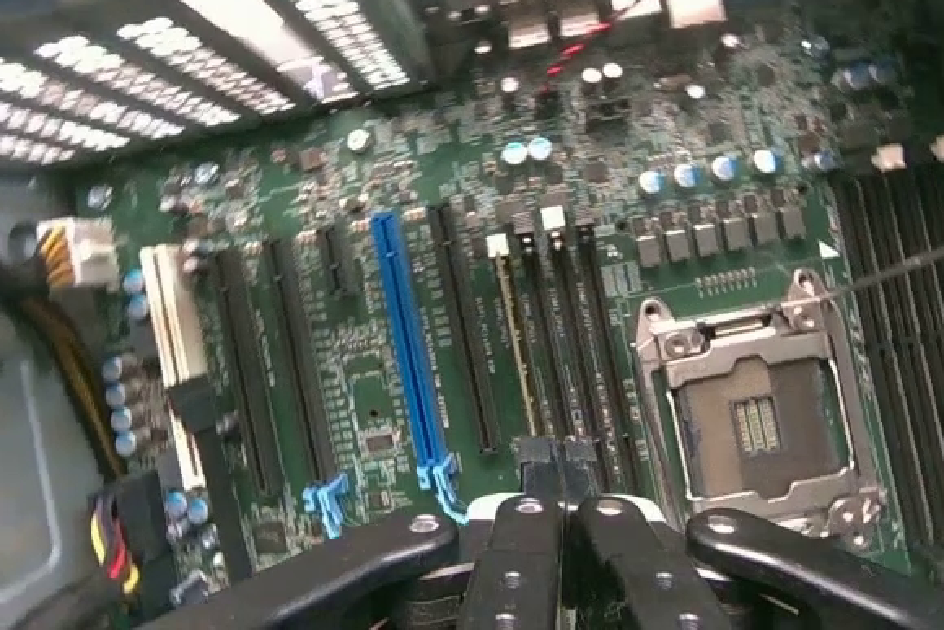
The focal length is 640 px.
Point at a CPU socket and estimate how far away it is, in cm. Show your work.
Position in the image: (759, 411)
Opposite edges: (650, 442), (861, 402)
Size in pixels = √((861 - 650)² + (442 - 402)²) = 215 px
Actual size ≈ 7.7 cm
Distance = focal length · actual size / size in pixels = 640 · 7.7 / 215 = 22.9 cm
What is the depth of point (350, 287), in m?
0.229
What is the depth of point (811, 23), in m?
0.234
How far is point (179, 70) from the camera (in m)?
0.173
